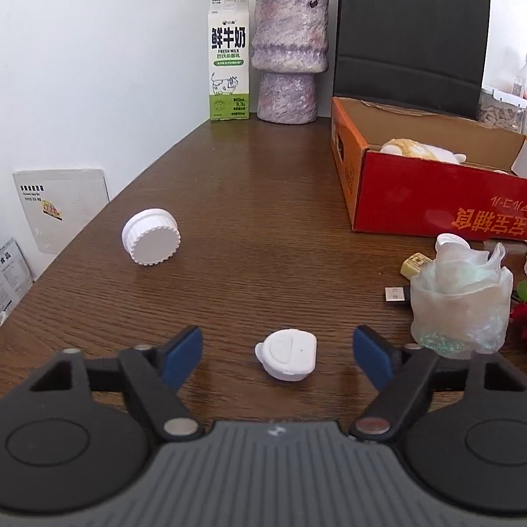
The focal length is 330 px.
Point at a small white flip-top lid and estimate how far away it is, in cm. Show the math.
Pixel: (286, 354)
Endpoints: (254, 352), (316, 357)
Size in the image = √((316 − 254)² + (357 − 352)²) = 62 px
True size ≈ 3.1 cm
Depth = focal length × true size ÷ size in the image = 330 × 3.1 ÷ 62 = 16.5 cm
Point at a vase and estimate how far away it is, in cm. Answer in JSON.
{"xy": [290, 53], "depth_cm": 45.3}
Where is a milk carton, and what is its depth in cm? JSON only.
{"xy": [229, 59], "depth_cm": 49.4}
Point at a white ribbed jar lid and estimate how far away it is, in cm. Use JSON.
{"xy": [151, 237], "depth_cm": 20.6}
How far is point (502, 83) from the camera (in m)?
0.50
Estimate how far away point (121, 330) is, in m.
0.18
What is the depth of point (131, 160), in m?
0.74
